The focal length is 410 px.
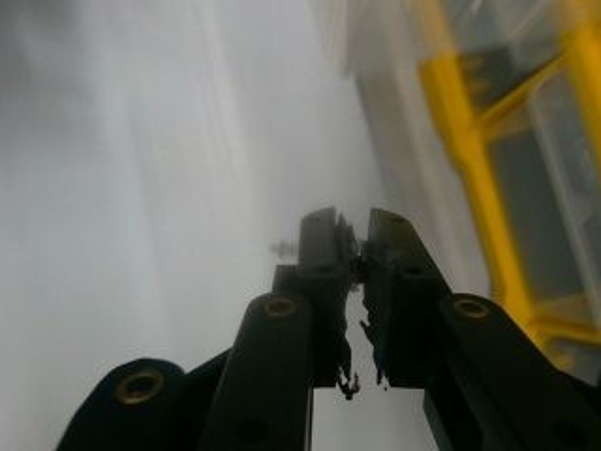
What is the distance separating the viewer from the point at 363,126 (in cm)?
26.8

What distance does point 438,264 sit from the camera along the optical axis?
26.0cm

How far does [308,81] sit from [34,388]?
248 millimetres

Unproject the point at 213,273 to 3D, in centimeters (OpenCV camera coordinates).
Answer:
(-5.3, 2.9, 25.1)

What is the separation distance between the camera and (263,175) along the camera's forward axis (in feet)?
0.853

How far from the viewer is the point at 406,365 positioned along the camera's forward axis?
7.8 centimetres

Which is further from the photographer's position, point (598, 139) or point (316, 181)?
point (316, 181)

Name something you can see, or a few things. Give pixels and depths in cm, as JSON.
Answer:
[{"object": "organizer", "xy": [571, 188], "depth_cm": 16.9}]

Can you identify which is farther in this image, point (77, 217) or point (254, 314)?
point (77, 217)

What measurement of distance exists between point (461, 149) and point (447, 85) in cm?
4.1

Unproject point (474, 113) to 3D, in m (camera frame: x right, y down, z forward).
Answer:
(0.106, -0.068, 0.244)

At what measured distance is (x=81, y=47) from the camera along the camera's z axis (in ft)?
0.861

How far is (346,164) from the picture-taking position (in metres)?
0.264

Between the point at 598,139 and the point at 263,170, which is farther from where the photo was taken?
the point at 263,170

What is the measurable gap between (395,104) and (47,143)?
22.2cm

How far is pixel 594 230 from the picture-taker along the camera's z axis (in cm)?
16.4

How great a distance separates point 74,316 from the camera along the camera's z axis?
0.243 meters

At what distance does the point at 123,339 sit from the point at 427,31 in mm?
269
